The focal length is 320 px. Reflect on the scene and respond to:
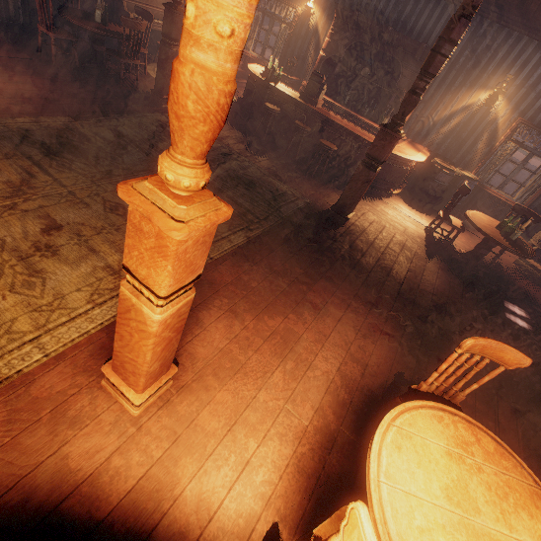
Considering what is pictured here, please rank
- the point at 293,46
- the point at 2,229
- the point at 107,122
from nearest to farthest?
the point at 2,229, the point at 107,122, the point at 293,46

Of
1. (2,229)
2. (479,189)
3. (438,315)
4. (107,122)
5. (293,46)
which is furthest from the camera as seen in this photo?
(293,46)

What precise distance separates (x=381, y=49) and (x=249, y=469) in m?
9.70

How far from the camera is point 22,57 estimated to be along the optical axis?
572 centimetres

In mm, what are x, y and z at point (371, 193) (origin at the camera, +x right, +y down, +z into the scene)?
(2371, -1816, 7578)

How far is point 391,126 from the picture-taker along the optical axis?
15.5ft

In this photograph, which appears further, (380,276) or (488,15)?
(488,15)

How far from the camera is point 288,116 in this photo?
25.0 feet

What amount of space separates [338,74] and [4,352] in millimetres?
10175

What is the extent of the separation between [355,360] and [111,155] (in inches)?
166

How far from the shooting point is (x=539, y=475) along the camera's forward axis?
3.22 meters

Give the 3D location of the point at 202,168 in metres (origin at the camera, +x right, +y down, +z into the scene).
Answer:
(-0.27, -0.40, 1.23)

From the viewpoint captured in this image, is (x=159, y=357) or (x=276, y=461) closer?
(x=159, y=357)

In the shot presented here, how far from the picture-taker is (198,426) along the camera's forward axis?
229 centimetres

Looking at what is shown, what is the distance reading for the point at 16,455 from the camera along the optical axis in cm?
178

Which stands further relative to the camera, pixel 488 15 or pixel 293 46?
pixel 293 46

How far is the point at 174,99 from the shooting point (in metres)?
1.05

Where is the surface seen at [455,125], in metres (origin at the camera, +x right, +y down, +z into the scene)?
(4.79, -3.75, 8.47)

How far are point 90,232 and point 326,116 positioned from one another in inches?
228

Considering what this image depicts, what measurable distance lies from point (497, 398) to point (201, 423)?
357 cm

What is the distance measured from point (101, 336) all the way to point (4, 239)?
1339 millimetres

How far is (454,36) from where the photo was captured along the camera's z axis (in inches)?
159

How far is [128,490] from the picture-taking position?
187 centimetres
